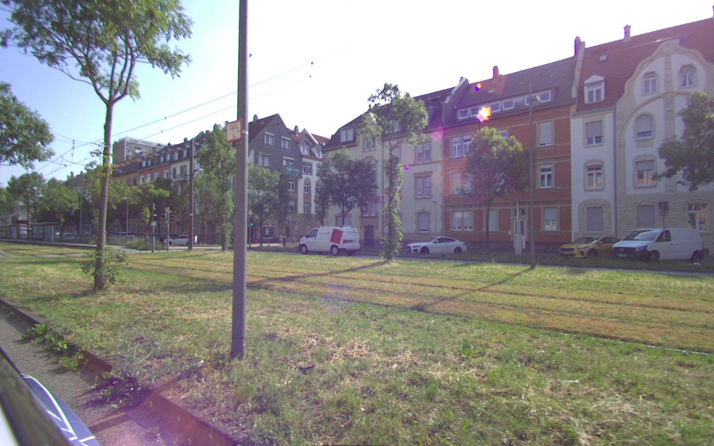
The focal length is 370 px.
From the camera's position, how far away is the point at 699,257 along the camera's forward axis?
19.3 meters

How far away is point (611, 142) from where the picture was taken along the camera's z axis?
92.9 feet

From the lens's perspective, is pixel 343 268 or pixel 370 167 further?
pixel 370 167

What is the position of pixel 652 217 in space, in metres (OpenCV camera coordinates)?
(21.73, -0.30, 26.81)

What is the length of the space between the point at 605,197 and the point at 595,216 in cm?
152

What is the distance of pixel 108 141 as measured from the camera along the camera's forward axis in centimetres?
785

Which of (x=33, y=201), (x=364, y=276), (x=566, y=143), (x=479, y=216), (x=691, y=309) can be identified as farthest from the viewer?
(x=33, y=201)

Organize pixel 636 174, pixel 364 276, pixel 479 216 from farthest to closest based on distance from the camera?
pixel 479 216
pixel 636 174
pixel 364 276

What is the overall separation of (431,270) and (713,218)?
2425 cm

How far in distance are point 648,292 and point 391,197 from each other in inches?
375

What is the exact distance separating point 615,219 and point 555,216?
4091 mm

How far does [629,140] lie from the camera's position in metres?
27.6

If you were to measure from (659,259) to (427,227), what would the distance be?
21.7 metres

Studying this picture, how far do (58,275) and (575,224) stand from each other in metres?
32.7

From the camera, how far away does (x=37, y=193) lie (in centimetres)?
5446

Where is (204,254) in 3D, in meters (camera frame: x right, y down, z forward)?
(-9.28, 2.03, 23.46)

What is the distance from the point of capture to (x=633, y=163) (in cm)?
2749

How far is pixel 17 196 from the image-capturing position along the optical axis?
188 ft

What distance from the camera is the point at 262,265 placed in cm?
1629

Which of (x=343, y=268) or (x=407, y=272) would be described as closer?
(x=407, y=272)

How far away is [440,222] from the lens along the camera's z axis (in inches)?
1459

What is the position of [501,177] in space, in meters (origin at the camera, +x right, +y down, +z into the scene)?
(11.27, -3.28, 27.97)
